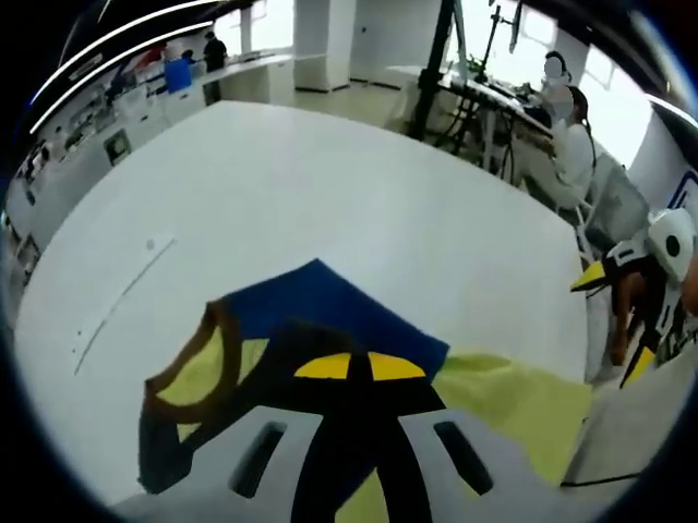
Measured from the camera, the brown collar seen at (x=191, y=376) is 14.6 centimetres away.
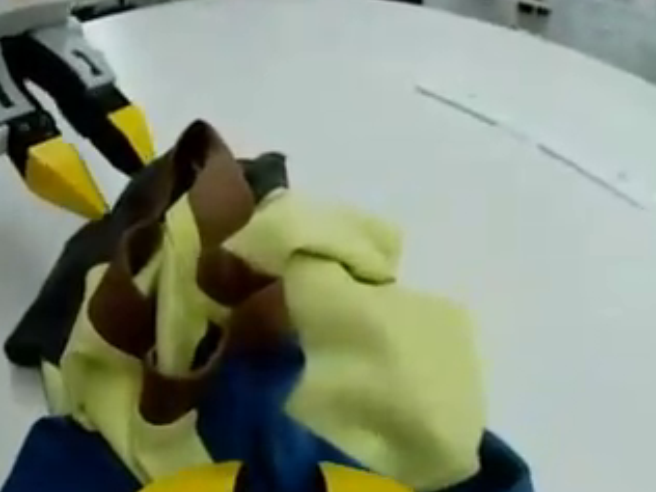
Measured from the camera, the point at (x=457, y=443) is 12.8 centimetres away.
